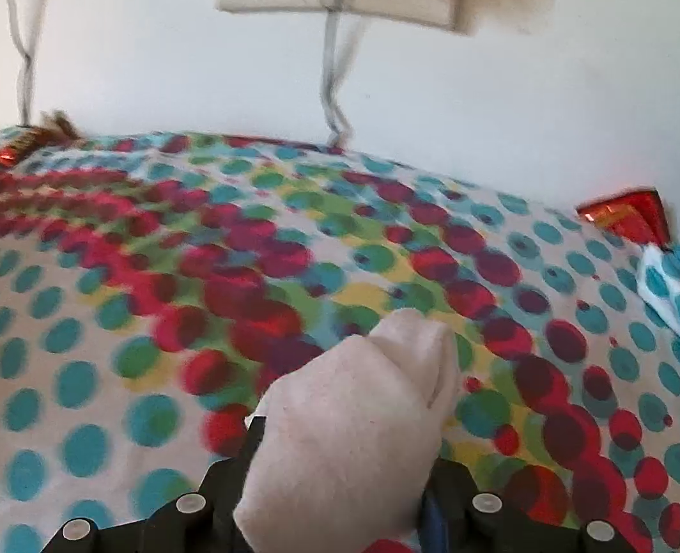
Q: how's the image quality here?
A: It's a bit soft and blurry, but the main shapes are still clear.
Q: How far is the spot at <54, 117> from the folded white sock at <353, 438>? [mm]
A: 387 mm
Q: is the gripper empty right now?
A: No, it's holding something
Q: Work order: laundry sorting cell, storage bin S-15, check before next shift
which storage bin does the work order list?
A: Bin S-15
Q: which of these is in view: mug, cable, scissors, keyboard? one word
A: Cable
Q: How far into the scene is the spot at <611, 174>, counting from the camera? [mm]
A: 263 mm
